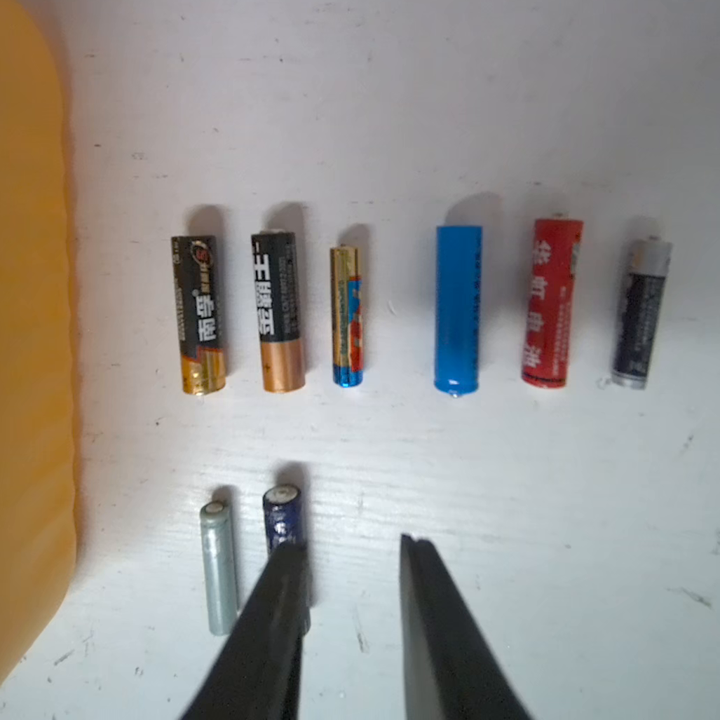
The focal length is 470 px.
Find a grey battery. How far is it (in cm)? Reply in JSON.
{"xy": [648, 271], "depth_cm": 13.8}
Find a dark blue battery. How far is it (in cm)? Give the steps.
Pixel: (456, 239)
Endpoints: (456, 395), (459, 226)
Apparent size = sqrt((459 - 456)^2 + (395 - 226)^2) = 169 px
True size: about 4.8 cm
Depth = focal length * true size / apparent size = 470 * 4.8 / 169 = 13.3 cm
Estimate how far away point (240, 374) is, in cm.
16.4
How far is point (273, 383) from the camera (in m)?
0.150
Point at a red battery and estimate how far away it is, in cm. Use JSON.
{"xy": [559, 233], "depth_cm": 13.5}
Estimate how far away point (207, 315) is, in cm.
15.1
